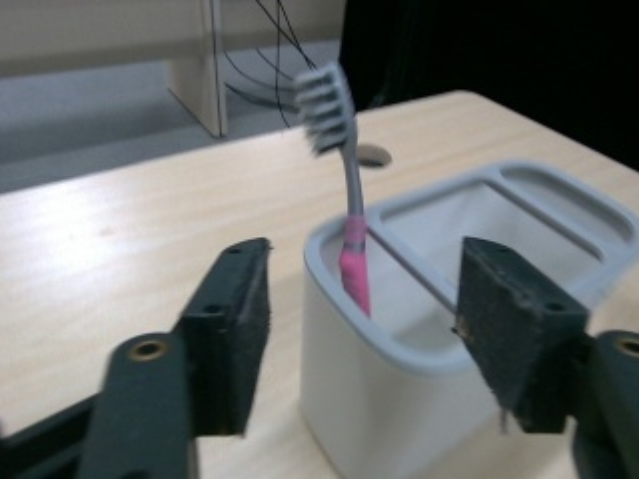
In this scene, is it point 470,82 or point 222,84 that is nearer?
point 470,82

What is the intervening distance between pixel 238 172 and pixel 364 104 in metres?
1.327

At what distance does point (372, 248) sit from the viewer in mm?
181

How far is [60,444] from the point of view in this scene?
64mm

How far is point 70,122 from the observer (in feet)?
5.836

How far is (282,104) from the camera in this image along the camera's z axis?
6.626 ft

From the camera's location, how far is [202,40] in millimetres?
1501

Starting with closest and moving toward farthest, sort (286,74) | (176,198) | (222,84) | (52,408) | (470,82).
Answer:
(52,408) → (176,198) → (470,82) → (222,84) → (286,74)

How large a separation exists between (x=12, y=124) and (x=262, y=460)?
199.7 cm

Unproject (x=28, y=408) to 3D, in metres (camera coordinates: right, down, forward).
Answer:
(-0.146, 0.085, 0.221)

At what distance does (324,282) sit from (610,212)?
0.468 feet

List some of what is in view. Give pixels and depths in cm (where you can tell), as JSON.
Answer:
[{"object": "pink-and-grey toothbrush", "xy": [354, 190], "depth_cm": 16.9}, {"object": "white two-compartment holder", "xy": [428, 338]}]

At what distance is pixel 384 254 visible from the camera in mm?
180

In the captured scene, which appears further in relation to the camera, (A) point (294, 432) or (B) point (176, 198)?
(B) point (176, 198)

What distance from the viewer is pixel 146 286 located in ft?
0.948

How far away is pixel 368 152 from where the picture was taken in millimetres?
468

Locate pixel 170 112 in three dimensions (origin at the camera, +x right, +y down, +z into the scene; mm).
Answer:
(-656, -561, 1933)

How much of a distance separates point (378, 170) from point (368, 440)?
0.993 ft
